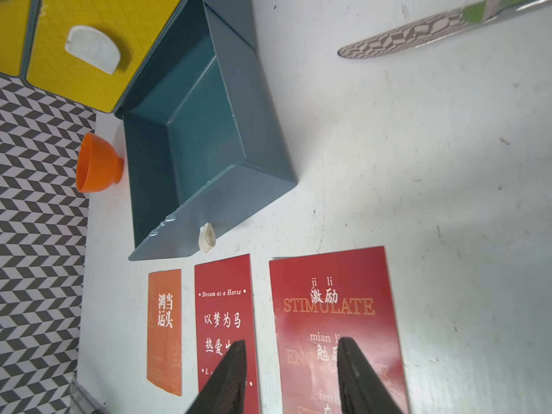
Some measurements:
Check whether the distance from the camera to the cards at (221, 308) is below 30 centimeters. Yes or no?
yes
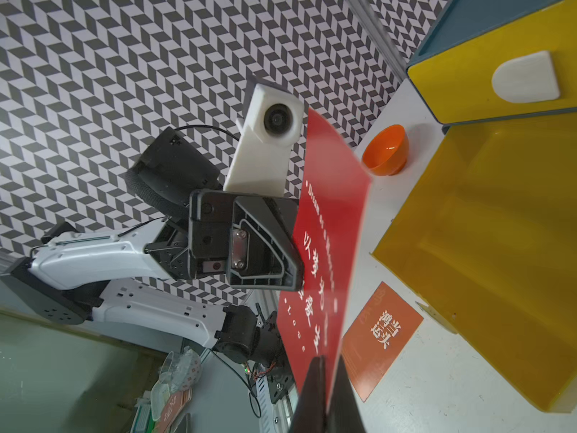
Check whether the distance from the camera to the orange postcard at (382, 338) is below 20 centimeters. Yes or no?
no
